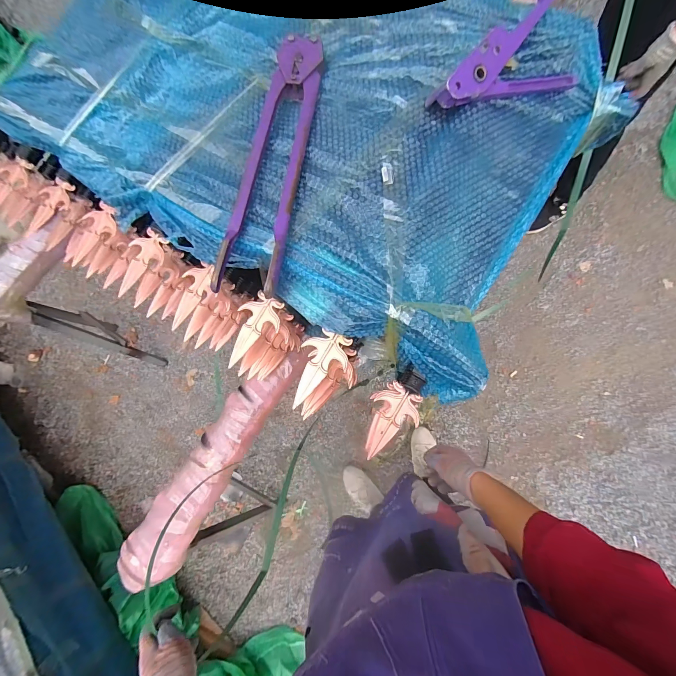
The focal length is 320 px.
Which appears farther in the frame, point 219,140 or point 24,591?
point 24,591

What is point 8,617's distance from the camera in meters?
0.75

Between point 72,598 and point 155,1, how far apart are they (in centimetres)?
169.1

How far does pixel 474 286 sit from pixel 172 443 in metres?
1.31

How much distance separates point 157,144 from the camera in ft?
2.08

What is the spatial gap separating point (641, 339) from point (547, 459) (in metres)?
0.59

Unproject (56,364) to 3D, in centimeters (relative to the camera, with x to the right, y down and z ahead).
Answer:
(-132.6, 12.7, 148.9)

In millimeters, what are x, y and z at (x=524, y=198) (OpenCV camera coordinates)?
(342, -255, 581)

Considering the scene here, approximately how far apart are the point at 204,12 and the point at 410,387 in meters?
0.91

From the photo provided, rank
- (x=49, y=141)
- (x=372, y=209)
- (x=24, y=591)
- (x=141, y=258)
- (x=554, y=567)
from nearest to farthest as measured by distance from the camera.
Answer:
(x=554, y=567) → (x=372, y=209) → (x=141, y=258) → (x=49, y=141) → (x=24, y=591)

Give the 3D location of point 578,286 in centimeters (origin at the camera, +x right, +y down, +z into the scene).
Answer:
(95.4, -20.6, 125.7)

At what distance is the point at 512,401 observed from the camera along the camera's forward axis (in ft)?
4.03

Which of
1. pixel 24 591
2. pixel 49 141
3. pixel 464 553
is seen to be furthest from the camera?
pixel 24 591

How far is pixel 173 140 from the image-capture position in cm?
63.4

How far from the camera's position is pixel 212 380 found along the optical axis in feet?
4.38

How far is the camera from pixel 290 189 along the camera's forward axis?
0.54 m

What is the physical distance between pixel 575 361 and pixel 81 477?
2.04m

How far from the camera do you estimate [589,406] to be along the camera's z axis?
1194 millimetres

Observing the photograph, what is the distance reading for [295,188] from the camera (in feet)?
1.81

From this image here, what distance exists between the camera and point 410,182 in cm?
54.1

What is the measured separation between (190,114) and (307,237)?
383 mm

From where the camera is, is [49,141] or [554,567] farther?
[49,141]

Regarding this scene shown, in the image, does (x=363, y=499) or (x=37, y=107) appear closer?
(x=37, y=107)
